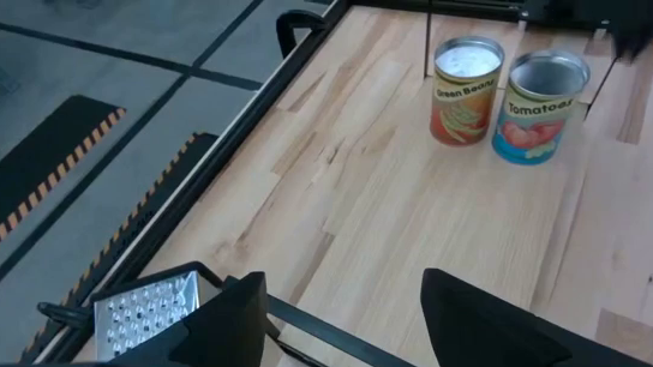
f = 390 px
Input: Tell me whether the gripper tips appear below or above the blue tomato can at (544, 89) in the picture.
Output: below
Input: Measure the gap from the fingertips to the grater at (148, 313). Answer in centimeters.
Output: 34.0
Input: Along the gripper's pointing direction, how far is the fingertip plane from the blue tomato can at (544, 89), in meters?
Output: 0.282
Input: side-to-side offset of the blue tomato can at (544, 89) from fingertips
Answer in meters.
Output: 0.209 to the right
